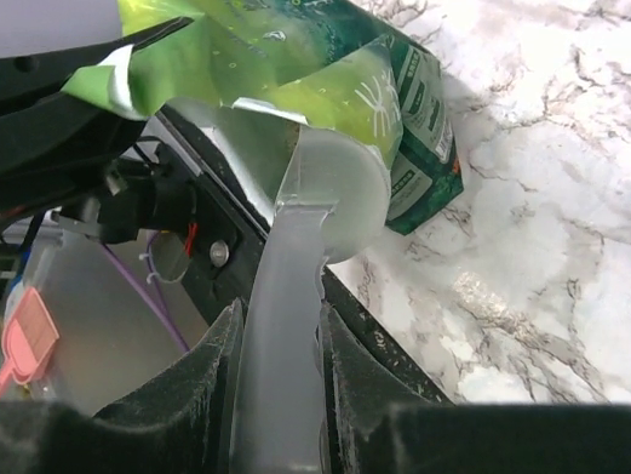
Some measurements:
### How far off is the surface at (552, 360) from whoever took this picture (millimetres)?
322 millimetres

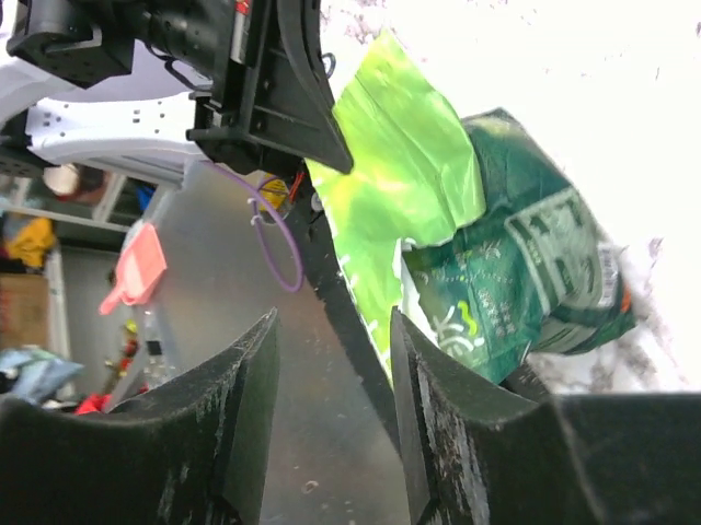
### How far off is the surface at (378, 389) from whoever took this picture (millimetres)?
438 millimetres

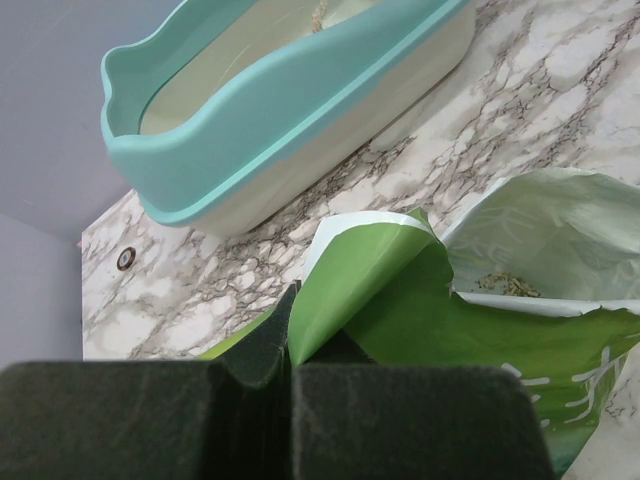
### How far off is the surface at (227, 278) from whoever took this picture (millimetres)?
491 millimetres

